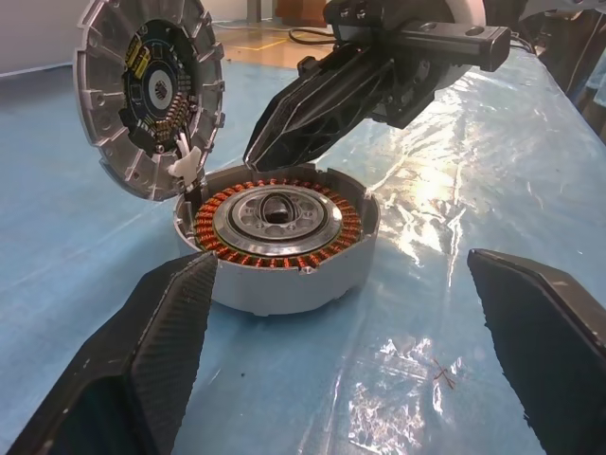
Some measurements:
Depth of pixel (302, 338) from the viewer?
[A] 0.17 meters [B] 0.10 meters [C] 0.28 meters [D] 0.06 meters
[A] 0.17 meters
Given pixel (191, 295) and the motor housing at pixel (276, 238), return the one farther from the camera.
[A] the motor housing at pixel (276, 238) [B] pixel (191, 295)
[A] the motor housing at pixel (276, 238)
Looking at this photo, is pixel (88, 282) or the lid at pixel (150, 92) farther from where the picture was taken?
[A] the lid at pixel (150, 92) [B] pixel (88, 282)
[B] pixel (88, 282)
